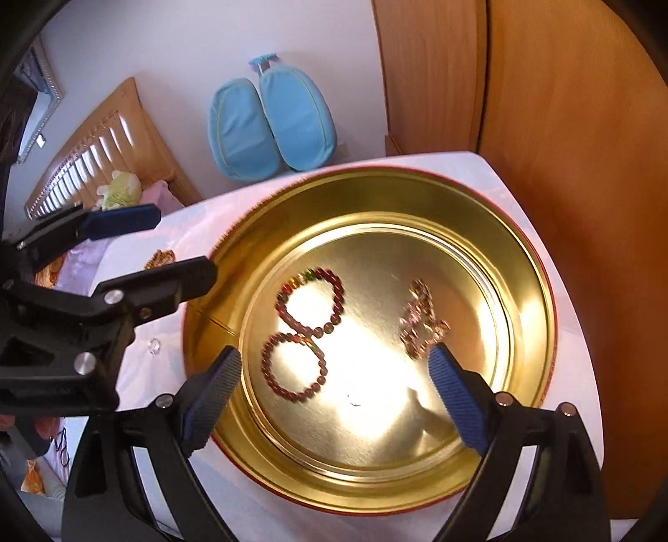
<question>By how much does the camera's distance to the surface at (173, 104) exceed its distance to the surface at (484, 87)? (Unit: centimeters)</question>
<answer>Just about 48.3cm.</answer>
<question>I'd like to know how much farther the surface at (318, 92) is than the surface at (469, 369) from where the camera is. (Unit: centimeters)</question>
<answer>Around 47.3cm deeper.</answer>
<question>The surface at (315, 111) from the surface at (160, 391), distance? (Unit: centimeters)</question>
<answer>My estimate is 82.2cm.</answer>
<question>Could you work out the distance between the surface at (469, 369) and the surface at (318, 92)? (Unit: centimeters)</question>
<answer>Somewhere around 83.5cm.</answer>
